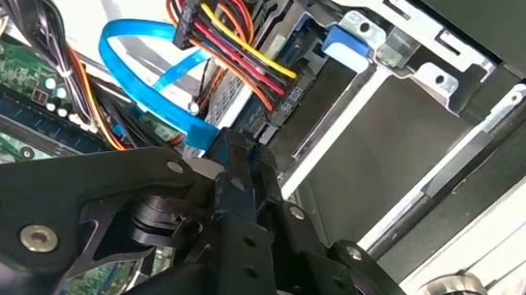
Question: How much is the width of the blue plastic latch seen at <343, 47>?
Answer: About 0.4 inches.

Question: Could you tell me how long the blue plastic latch seen at <343, 47> is in the real world?
Answer: About 0.7 inches.

